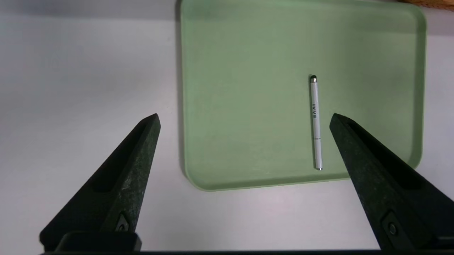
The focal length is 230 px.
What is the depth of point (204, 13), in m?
0.30
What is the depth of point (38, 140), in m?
0.27
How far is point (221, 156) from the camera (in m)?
0.32
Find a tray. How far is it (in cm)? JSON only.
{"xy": [259, 43], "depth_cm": 31.9}
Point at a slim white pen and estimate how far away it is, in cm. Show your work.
Pixel: (314, 84)
Edge pixels: (313, 75), (319, 170)
Size in pixels = sqrt((319 - 313)^2 + (170 - 75)^2) = 95 px
True size ≈ 14.0 cm
Distance from the camera = focal length * true size / size in pixels = 230 * 14.0 / 95 = 33.9 cm
